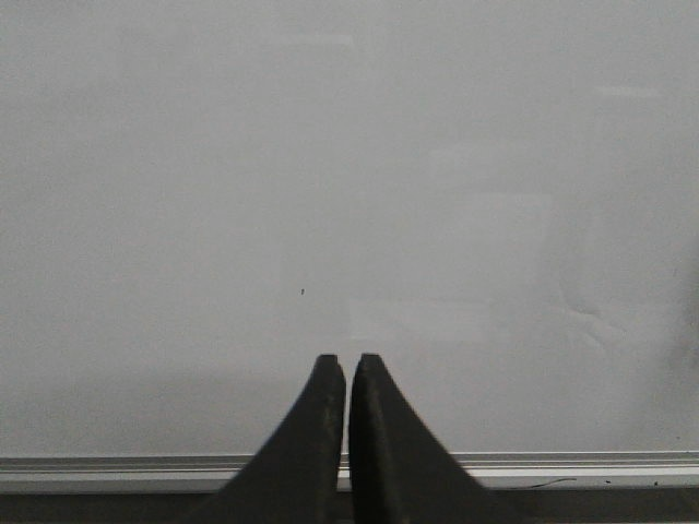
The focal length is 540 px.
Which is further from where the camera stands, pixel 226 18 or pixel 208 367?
pixel 208 367

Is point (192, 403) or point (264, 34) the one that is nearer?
point (264, 34)

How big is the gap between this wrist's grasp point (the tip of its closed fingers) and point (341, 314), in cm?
13.5

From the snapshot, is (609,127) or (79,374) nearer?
(609,127)

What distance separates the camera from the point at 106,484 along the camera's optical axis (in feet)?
0.895

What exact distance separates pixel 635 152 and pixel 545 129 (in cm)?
4.0

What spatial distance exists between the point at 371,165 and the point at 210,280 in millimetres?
90

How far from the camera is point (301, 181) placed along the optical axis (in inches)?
9.16

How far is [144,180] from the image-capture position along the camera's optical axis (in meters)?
0.232

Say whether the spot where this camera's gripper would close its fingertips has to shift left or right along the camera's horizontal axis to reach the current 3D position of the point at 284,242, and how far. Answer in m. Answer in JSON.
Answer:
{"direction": "left", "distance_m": 0.029}

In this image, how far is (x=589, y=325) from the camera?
0.834 feet

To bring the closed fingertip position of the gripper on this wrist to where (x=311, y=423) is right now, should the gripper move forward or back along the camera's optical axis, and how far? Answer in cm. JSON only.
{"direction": "back", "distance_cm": 3.2}

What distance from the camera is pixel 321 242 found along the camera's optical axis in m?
0.241

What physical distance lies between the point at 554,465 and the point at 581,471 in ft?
0.047

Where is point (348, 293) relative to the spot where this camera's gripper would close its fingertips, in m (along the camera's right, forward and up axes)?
(0.000, 0.132, 0.009)

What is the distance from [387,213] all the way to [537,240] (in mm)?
69

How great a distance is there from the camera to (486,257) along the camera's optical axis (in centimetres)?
24.4

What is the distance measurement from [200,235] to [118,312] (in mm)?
54

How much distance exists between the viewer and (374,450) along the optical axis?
7.8 cm

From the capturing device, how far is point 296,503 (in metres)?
0.064

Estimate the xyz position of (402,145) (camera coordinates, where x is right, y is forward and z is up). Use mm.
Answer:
(22, 229, 40)

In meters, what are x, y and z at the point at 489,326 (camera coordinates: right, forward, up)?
(0.066, 0.254, -0.041)

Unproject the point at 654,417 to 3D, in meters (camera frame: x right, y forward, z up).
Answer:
(0.151, 0.270, -0.088)

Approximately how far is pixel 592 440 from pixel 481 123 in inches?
6.70

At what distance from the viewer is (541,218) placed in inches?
9.42
